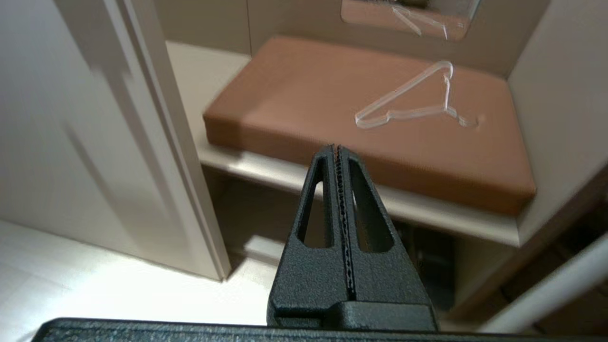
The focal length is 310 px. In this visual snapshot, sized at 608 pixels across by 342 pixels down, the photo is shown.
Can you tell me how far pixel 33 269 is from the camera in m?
0.919

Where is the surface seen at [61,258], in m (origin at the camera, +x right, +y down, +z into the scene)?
(-0.774, 0.271, 0.942)

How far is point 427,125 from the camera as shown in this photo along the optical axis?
64.5cm

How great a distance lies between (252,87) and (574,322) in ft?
3.208

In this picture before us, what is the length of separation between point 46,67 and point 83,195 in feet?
1.260

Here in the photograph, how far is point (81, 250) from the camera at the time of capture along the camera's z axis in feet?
3.149

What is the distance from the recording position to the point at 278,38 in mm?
872

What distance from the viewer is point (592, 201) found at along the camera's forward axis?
448mm

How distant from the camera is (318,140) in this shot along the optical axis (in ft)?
2.015

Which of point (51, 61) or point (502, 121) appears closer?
point (51, 61)

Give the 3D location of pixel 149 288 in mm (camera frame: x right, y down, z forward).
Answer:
(-467, 344, 894)

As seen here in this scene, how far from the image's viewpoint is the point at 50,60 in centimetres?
46.6

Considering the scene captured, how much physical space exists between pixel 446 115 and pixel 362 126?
0.648ft

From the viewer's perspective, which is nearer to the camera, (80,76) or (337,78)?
(80,76)

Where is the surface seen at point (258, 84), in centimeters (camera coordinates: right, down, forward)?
(-11.3, -20.7, 71.9)

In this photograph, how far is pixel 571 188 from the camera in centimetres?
46.3

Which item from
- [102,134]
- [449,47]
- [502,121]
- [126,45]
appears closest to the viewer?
[126,45]

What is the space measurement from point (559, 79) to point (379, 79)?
35.9 cm

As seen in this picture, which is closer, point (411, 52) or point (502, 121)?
point (502, 121)

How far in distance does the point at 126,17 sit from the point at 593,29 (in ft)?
2.366

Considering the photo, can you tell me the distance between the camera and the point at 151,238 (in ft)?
2.688

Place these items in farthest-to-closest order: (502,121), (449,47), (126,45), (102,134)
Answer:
(449,47) > (502,121) > (102,134) > (126,45)

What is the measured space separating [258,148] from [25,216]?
0.871 m
